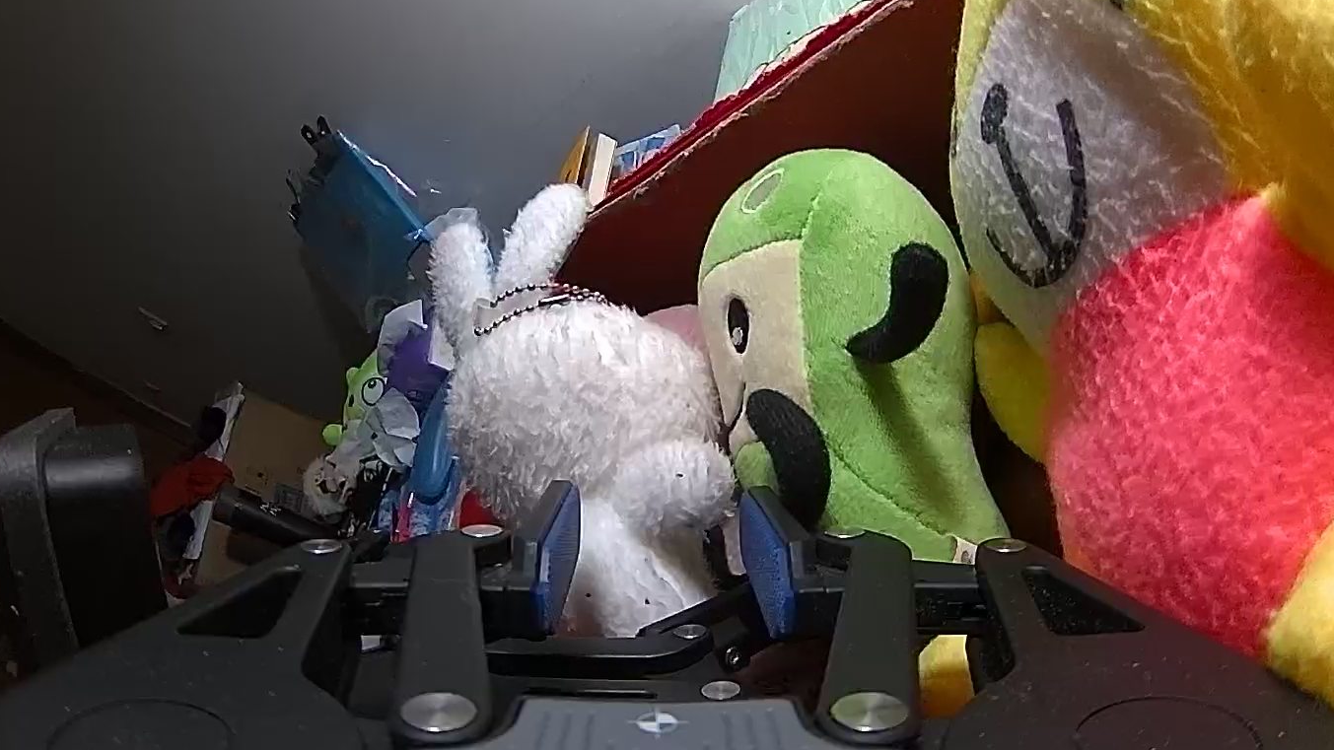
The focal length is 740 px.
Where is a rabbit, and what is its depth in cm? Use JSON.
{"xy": [578, 389], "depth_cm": 17.9}
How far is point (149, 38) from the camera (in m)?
0.734
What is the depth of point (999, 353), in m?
0.154
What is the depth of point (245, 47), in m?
0.737
